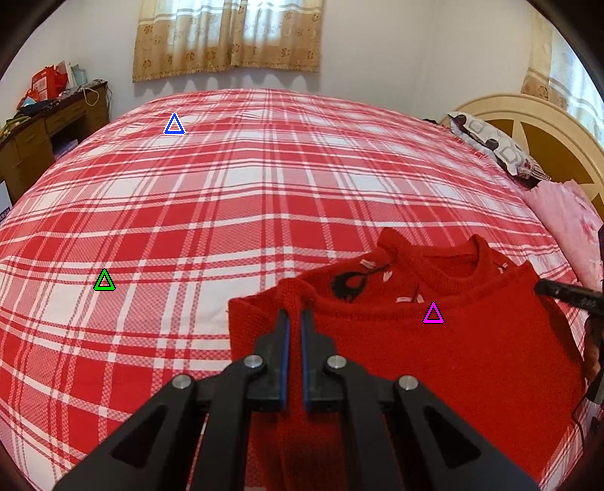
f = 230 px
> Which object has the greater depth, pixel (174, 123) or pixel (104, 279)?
pixel (174, 123)
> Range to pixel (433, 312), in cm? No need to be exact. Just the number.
15
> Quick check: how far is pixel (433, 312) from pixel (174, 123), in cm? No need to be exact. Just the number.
58
